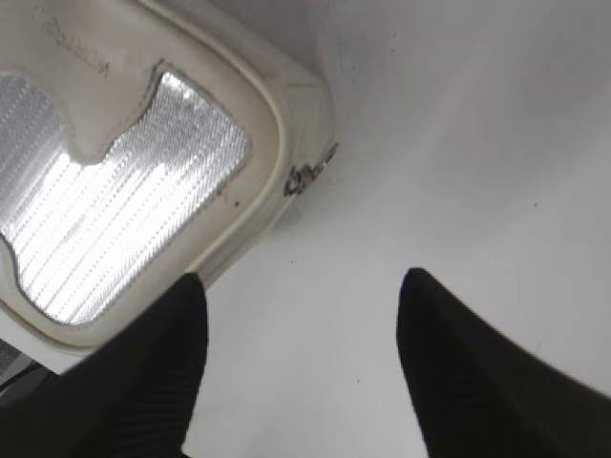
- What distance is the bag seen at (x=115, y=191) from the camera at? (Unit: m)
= 0.175
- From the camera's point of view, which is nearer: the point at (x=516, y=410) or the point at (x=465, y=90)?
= point at (x=516, y=410)
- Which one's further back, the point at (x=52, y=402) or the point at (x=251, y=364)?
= point at (x=251, y=364)
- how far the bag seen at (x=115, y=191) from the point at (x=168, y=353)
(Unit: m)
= 0.101
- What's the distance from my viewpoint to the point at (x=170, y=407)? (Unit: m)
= 0.093
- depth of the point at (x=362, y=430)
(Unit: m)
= 0.323
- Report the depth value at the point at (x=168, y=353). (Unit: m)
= 0.091
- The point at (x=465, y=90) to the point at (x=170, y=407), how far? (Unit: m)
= 0.233
